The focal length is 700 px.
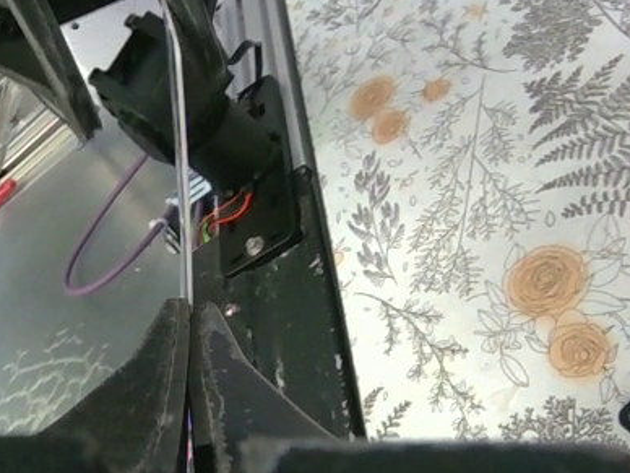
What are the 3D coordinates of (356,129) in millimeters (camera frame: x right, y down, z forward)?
(28, -78, 524)

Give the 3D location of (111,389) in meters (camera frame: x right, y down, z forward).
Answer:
(-0.027, 0.020, 0.089)

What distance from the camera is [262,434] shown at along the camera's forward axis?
7.7cm

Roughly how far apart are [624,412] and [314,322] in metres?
0.186

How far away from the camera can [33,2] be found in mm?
141

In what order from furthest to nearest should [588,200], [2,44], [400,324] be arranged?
[400,324]
[588,200]
[2,44]

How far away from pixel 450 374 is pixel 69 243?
480 mm

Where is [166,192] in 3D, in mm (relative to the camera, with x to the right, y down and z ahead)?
(-140, -41, 646)

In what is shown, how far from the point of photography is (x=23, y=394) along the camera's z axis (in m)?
0.622

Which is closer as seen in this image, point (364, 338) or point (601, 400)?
point (601, 400)

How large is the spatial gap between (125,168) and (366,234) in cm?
35.6

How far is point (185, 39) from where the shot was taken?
147mm

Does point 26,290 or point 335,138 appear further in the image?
point 26,290

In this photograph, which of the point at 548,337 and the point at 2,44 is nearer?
the point at 2,44

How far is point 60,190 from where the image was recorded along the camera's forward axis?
80.4cm

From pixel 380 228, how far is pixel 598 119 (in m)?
0.135

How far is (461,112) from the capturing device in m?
0.467

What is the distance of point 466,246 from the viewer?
0.410 m

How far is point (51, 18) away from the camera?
0.470ft

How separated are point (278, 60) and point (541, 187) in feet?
1.026

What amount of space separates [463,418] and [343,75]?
0.304 meters

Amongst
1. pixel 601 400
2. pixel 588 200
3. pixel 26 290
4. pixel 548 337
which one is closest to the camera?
pixel 601 400

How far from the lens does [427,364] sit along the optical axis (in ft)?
1.267
